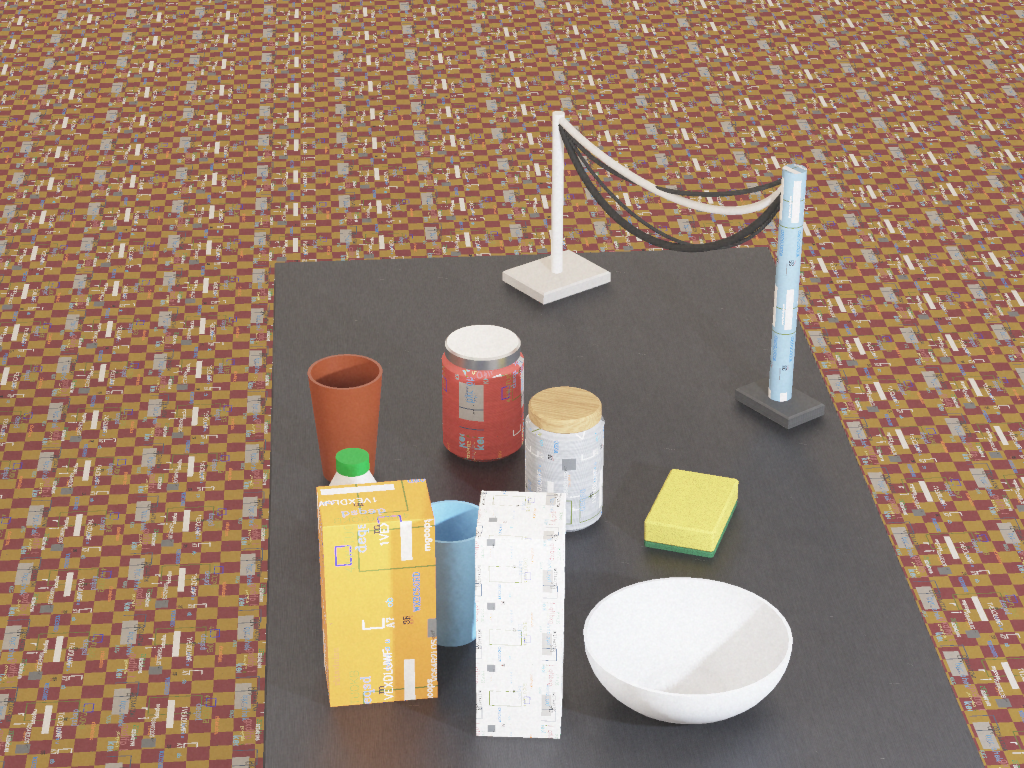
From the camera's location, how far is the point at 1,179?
4644 millimetres

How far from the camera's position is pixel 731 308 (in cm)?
263.8

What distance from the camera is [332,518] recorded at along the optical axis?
189.7 cm

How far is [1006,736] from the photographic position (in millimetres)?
3045

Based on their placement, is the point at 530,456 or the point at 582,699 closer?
the point at 582,699

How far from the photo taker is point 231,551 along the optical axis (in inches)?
135.28

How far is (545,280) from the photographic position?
2667 millimetres

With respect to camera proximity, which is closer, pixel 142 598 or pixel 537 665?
pixel 537 665

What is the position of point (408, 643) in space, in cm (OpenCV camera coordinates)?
(-8.7, 21.8, 195.2)

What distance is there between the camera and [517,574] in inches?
73.14

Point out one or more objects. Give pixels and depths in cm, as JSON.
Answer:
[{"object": "bowl", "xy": [687, 648], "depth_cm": 203.4}, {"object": "sponge", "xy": [691, 513], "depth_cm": 219.3}]

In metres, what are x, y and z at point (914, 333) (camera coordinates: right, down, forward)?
(0.704, -0.088, 4.061)

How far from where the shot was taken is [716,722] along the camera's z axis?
1954 mm

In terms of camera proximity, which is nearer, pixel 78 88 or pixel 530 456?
pixel 530 456

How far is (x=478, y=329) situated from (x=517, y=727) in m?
0.527

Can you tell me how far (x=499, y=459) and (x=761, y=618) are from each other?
0.417m

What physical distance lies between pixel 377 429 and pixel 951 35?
11.217ft

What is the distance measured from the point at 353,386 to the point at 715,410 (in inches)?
15.42
